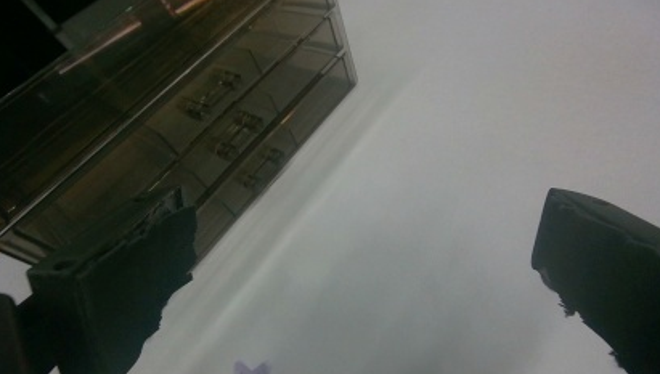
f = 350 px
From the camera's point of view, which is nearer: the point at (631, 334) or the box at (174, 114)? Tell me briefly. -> the point at (631, 334)
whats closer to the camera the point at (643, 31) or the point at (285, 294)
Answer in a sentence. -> That would be the point at (285, 294).
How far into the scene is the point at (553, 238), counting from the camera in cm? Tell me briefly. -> Around 8.0 cm.
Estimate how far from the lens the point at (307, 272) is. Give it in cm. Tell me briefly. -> Looks like 21.3 cm.
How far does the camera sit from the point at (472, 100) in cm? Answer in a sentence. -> It's roughly 25.6 cm from the lens.
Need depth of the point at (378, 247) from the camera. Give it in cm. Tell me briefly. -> Depth: 21.0 cm.
